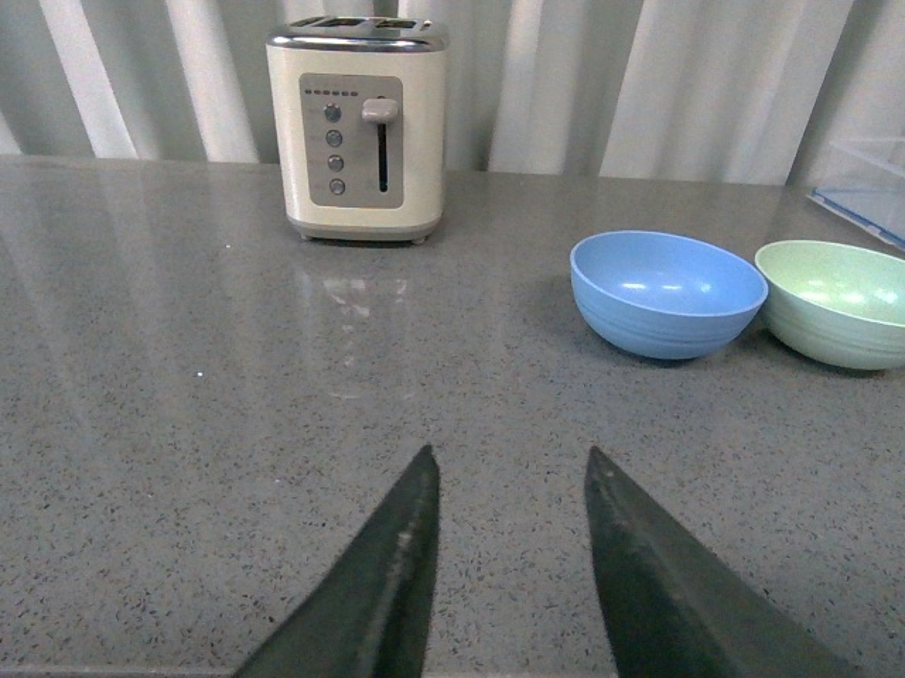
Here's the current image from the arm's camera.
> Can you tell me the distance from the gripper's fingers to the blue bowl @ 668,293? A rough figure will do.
39 cm
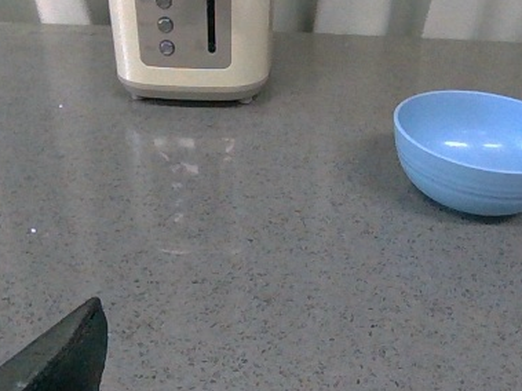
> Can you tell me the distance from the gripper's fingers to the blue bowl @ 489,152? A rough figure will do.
39 cm
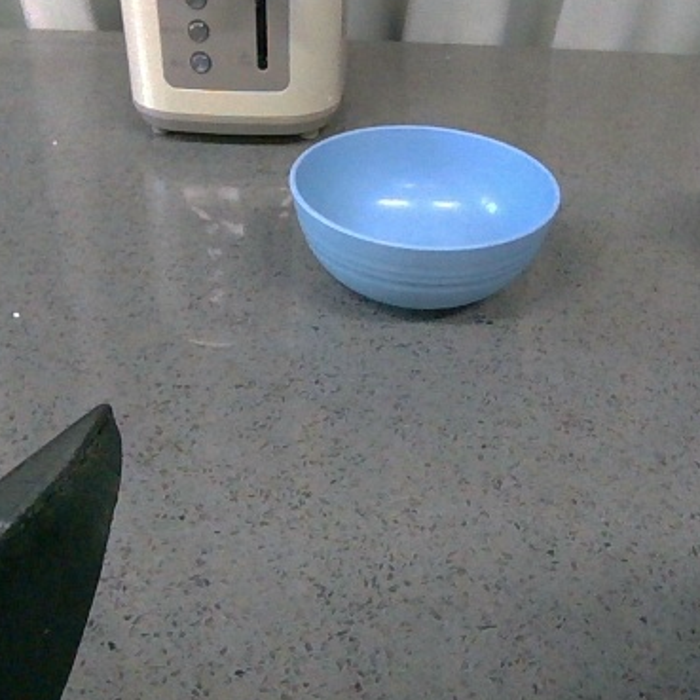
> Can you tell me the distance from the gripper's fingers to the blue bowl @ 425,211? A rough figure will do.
35 cm
